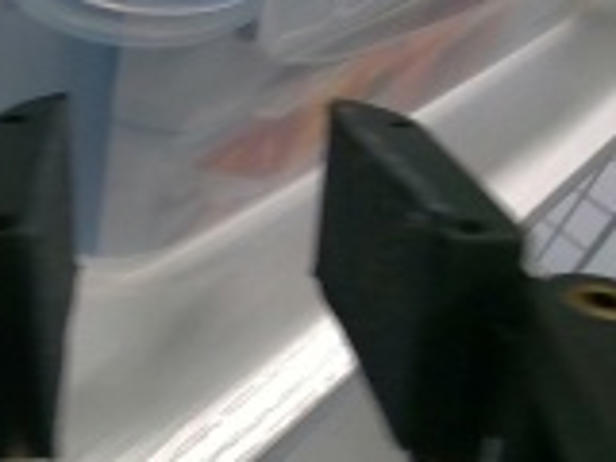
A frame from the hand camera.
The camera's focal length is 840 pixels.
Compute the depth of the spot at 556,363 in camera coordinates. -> 3.0 inches.
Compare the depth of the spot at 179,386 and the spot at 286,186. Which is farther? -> The spot at 286,186.
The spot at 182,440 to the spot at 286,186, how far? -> 2.4 inches.
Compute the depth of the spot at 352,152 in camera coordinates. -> 4.1 inches.
